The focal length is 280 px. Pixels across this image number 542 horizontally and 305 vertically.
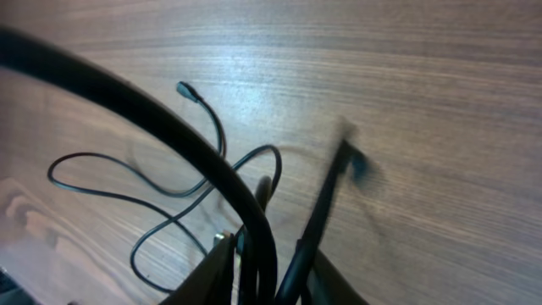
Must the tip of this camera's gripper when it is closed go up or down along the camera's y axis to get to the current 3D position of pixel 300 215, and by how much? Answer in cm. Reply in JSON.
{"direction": "down", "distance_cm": 3.5}

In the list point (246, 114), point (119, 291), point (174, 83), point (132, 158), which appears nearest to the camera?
point (246, 114)

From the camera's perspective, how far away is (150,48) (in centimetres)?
40.2

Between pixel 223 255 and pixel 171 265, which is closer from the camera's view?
pixel 223 255

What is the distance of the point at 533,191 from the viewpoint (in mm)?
214

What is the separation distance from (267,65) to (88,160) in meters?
0.375

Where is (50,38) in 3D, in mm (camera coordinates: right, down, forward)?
(-421, -219, 526)

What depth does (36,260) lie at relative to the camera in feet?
1.910

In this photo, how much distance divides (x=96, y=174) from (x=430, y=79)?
0.507 metres

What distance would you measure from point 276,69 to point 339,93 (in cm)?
7.8

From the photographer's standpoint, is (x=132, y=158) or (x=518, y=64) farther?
(x=132, y=158)

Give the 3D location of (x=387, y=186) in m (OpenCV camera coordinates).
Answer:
(0.114, 0.033, 0.262)

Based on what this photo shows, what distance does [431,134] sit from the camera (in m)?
0.244

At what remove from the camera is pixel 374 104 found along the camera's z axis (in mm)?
265

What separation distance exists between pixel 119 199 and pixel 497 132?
493mm

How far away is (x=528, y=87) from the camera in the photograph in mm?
213

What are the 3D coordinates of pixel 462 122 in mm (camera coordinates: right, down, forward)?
(167, -25, 233)

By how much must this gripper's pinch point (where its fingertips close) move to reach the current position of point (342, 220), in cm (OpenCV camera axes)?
(7.7, 3.6, 18.8)

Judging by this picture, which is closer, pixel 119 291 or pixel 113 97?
pixel 113 97

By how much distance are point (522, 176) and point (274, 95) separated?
0.233m

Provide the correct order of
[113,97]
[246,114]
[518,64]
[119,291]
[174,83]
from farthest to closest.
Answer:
[119,291] → [174,83] → [246,114] → [518,64] → [113,97]

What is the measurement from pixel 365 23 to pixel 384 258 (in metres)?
0.230

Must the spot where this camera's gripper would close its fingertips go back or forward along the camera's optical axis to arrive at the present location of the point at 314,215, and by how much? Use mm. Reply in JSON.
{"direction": "forward", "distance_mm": 195}

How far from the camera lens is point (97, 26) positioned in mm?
459

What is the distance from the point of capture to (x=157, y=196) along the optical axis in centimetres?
40.6

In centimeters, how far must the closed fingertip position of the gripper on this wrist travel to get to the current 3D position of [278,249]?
23.6

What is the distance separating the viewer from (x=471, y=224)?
232 millimetres
